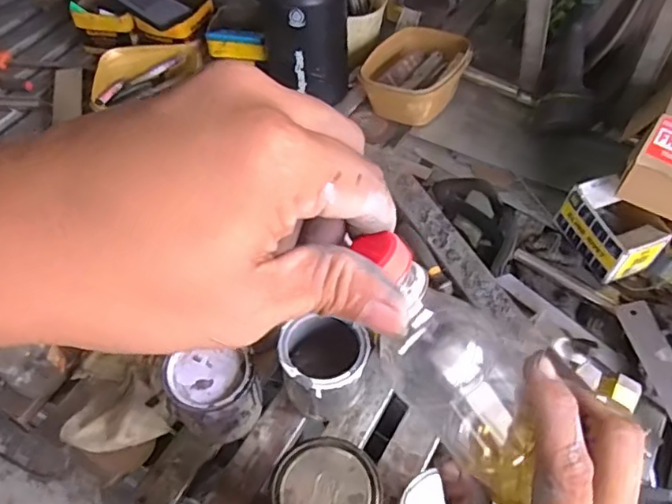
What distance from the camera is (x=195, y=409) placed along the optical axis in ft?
2.026

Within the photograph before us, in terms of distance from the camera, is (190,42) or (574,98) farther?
(190,42)

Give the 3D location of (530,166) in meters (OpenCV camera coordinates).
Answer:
(0.318, -0.141, 0.952)

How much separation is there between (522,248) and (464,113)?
307 millimetres

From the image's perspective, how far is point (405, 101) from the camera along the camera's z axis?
3.155 ft

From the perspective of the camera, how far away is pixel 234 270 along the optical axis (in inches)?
6.82

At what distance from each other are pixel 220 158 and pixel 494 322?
629 millimetres

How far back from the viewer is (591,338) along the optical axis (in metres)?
0.757

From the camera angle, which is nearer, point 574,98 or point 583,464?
point 583,464

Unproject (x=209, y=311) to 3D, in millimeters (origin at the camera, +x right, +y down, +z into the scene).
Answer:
(-39, 18, 179)

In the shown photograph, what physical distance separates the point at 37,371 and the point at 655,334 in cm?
76.2

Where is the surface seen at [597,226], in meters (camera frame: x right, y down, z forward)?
(0.357, -0.034, 0.794)

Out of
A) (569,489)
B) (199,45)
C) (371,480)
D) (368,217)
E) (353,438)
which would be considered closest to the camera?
(368,217)

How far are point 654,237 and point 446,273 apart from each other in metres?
0.284

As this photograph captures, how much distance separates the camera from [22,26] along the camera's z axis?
1203 mm

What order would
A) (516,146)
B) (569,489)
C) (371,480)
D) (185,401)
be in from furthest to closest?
(516,146), (185,401), (371,480), (569,489)

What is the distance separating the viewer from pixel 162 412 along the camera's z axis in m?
0.701

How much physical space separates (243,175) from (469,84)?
3.153 feet

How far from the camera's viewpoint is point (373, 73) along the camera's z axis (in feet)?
3.330

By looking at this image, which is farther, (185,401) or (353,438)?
(353,438)

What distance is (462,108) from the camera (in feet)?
3.399

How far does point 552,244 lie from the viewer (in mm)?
824

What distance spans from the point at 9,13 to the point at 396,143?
883 mm
